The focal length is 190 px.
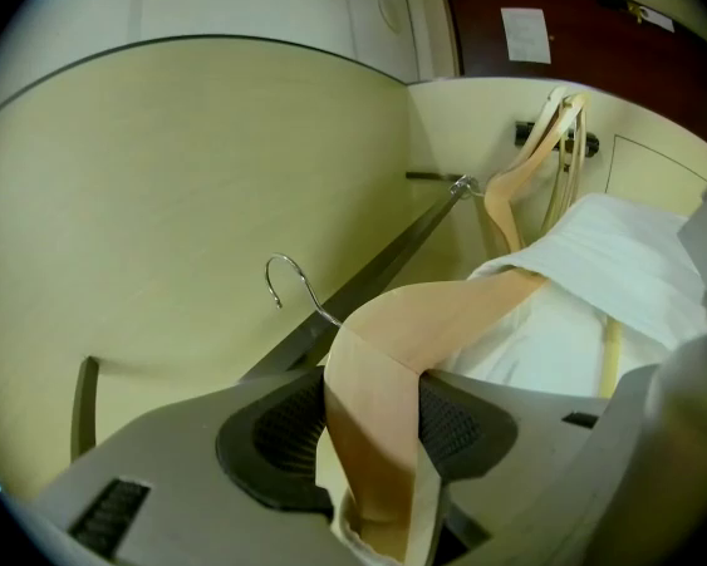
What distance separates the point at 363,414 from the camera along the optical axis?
7.6 centimetres

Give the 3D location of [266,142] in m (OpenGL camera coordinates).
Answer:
(-0.122, 0.190, -0.210)

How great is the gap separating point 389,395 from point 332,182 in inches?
13.53

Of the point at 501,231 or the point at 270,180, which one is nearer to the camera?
the point at 270,180

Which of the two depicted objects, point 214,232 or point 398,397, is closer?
point 398,397

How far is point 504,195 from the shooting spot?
262 millimetres

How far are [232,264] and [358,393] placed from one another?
0.241 m

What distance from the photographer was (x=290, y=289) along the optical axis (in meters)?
0.329

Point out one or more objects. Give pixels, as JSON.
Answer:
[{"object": "wooden hanger", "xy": [389, 354]}]

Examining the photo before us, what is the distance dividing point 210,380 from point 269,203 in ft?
0.941

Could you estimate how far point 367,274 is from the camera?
136mm

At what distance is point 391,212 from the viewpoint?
1.673 feet

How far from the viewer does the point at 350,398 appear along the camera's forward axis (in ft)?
0.261

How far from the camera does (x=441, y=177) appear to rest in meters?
0.475

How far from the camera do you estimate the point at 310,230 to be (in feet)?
1.060

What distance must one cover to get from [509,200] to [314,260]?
38.2 cm

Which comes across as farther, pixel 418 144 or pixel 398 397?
pixel 418 144

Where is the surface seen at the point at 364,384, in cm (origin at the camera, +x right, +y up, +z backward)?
(0.5, -4.6, -8.0)
